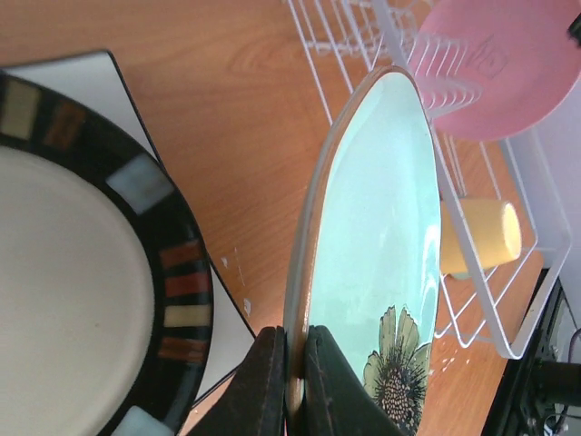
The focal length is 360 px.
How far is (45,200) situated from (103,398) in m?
0.10

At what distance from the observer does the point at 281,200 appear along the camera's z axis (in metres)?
0.31

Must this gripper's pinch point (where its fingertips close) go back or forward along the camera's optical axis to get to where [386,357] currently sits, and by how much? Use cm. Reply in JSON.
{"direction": "forward", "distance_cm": 9.1}

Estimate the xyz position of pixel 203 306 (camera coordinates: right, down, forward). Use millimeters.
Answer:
(-49, 52, 210)

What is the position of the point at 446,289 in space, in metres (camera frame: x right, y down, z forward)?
(0.204, 0.090, 0.454)

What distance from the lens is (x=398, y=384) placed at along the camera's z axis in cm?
19.2

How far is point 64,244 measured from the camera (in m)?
0.18

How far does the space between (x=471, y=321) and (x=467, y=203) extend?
0.22 m

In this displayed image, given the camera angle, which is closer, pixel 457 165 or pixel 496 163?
pixel 457 165

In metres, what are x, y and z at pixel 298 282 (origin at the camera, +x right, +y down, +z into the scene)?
(0.003, 0.015, 0.086)

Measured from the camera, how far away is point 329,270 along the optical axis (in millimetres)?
136

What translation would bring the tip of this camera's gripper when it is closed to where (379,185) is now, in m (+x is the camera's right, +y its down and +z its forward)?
(0.042, -0.050, 0.072)

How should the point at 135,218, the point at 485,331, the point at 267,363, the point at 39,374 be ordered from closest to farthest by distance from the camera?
the point at 267,363 → the point at 39,374 → the point at 135,218 → the point at 485,331

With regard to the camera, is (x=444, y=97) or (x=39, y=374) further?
(x=444, y=97)

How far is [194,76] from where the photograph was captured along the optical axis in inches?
11.07

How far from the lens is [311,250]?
88mm

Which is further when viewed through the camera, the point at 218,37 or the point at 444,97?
the point at 444,97

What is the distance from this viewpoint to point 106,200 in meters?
0.20

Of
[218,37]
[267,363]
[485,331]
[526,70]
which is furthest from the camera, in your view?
[485,331]

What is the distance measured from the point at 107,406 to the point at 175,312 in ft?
0.18

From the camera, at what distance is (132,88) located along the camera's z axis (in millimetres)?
247

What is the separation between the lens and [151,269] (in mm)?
206

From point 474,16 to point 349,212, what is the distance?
43.5cm

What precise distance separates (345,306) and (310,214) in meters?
0.07

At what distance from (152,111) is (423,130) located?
0.601 feet

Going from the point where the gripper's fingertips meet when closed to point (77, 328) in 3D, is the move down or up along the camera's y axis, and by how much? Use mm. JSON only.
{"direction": "down", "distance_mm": 21}

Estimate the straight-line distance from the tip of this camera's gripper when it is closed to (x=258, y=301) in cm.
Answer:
18.6
